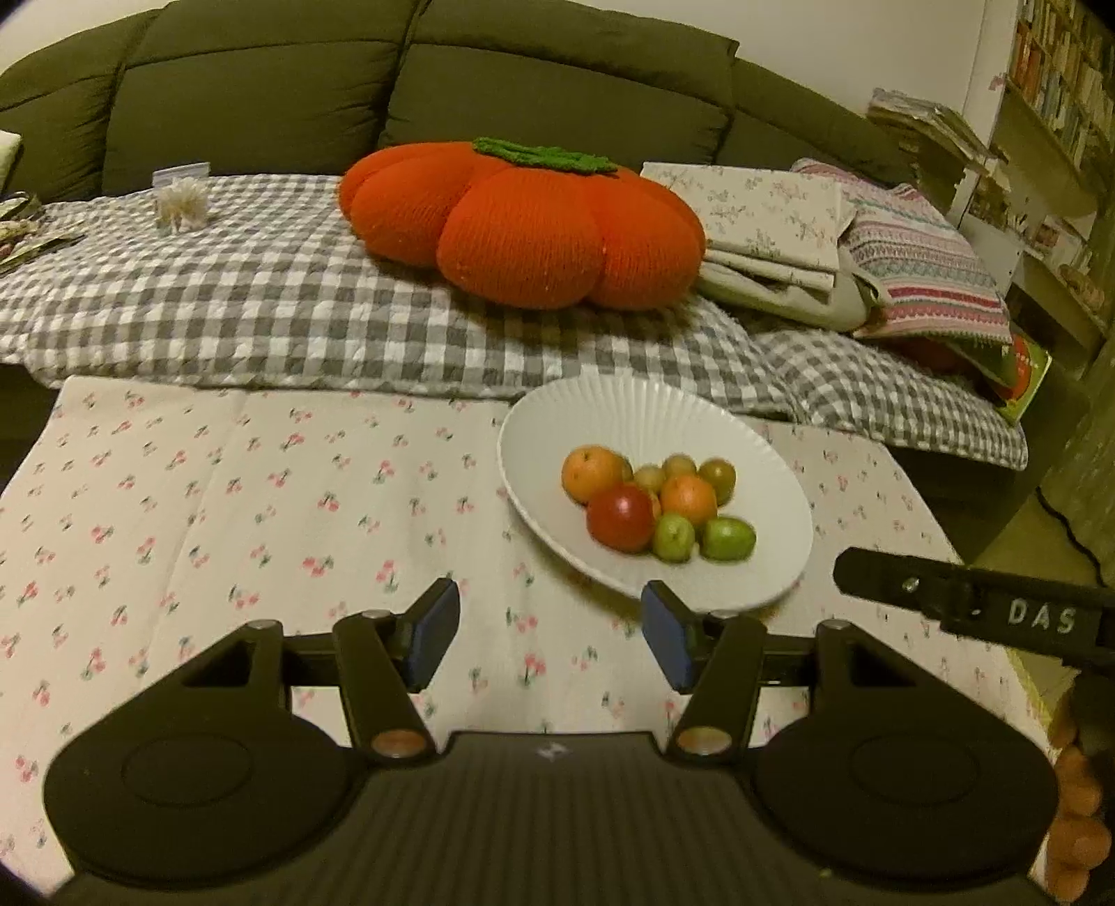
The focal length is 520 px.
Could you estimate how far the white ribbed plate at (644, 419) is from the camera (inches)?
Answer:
I'd say 15 inches.
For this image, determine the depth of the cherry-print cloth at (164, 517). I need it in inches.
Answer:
It's 10 inches away.
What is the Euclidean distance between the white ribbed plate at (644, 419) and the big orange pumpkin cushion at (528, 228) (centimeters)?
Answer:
roughly 17 centimeters
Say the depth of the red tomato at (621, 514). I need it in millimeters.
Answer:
Roughly 283 millimeters from the viewpoint.
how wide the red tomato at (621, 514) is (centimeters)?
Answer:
Roughly 4 centimeters.
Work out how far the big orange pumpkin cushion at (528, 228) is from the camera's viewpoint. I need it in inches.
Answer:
14 inches from the camera.
